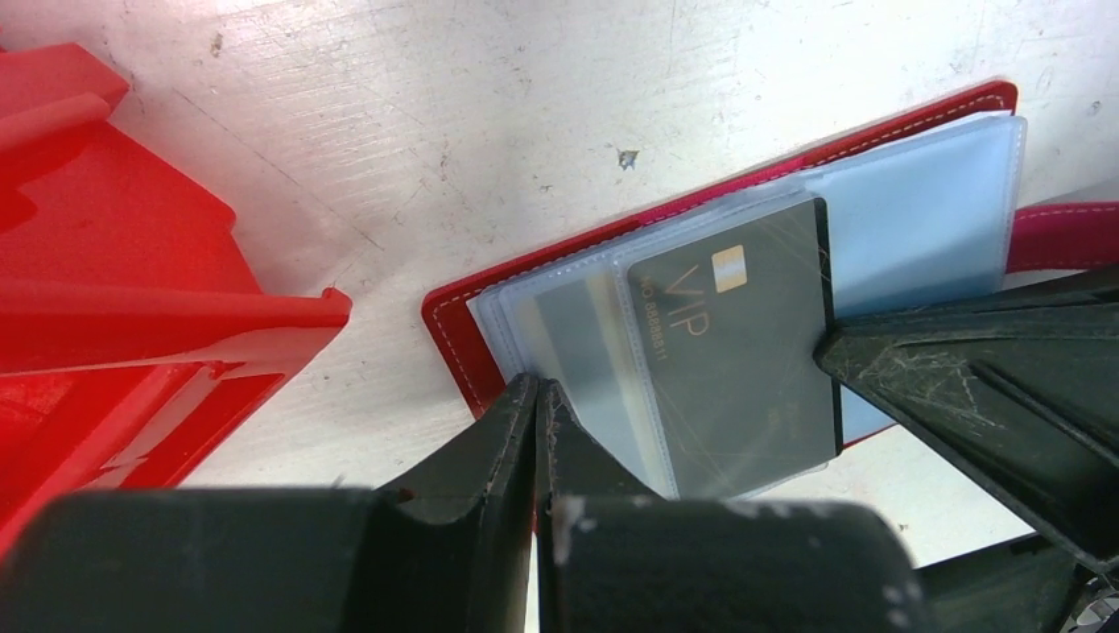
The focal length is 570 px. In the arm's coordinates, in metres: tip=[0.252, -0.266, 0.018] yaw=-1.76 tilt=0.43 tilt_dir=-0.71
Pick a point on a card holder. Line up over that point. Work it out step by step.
Card holder: pixel (455, 336)
Where the gripper would land: (529, 366)
Offset right in the picture ≈ -0.020 m
Offset up in the picture ≈ 0.013 m
Picture right, in the arm's axes = (cos(yaw), sin(yaw)) = (cos(-1.76), sin(-1.76)) = (-0.188, -0.982)
Picture up, in the arm's axes = (-sin(yaw), cos(yaw)) = (0.982, -0.188)
Move = offset right · picture right + offset up · picture up = -0.020 · (-0.188, -0.982) + 0.013 · (0.982, -0.188) = (0.017, 0.017) m
Target = tip + move = (0.252, -0.266) + (0.017, 0.017) = (0.269, -0.249) m
Length of the move = √(0.017² + 0.017²) = 0.024 m
Lined up already (within 0.02 m)? 0.024 ≥ 0.02, so no
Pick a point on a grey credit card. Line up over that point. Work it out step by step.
Grey credit card: pixel (739, 356)
Where the gripper would land: (529, 366)
Offset right in the picture ≈ 0.057 m
Offset up in the picture ≈ 0.003 m
Picture right, in the arm's axes = (cos(yaw), sin(yaw)) = (cos(-1.76), sin(-1.76)) = (-0.188, -0.982)
Picture up, in the arm's axes = (-sin(yaw), cos(yaw)) = (0.982, -0.188)
Move = offset right · picture right + offset up · picture up = 0.057 · (-0.188, -0.982) + 0.003 · (0.982, -0.188) = (-0.008, -0.057) m
Target = tip + move = (0.252, -0.266) + (-0.008, -0.057) = (0.244, -0.323) m
Length of the move = √((-0.008)² + (-0.057)²) = 0.058 m
Lined up already (within 0.02 m)? 0.058 ≥ 0.02, so no
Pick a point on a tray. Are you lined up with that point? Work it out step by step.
Tray: pixel (119, 303)
Where the gripper would land: (529, 366)
Offset right in the picture ≈ -0.058 m
Offset up in the picture ≈ 0.058 m
Picture right, in the arm's axes = (cos(yaw), sin(yaw)) = (cos(-1.76), sin(-1.76)) = (-0.188, -0.982)
Picture up, in the arm's axes = (-sin(yaw), cos(yaw)) = (0.982, -0.188)
Move = offset right · picture right + offset up · picture up = -0.058 · (-0.188, -0.982) + 0.058 · (0.982, -0.188) = (0.068, 0.046) m
Target = tip + move = (0.252, -0.266) + (0.068, 0.046) = (0.320, -0.220) m
Length of the move = √(0.068² + 0.046²) = 0.082 m
Lined up (within 0.02 m)? 0.082 ≥ 0.02, so no
